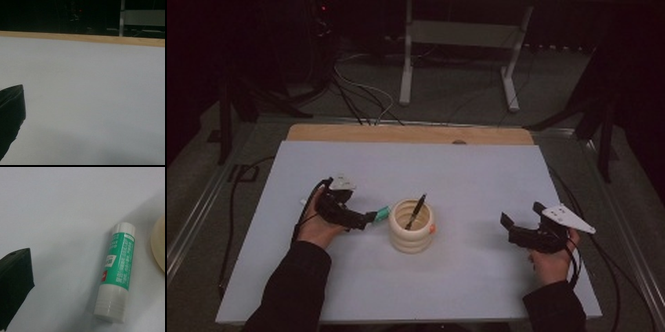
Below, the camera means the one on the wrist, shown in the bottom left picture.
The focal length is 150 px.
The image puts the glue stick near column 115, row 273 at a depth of 128 millimeters.
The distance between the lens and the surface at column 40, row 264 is 155 millimeters.
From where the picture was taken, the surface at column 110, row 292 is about 121 millimeters away.
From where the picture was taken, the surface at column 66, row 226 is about 180 millimeters away.
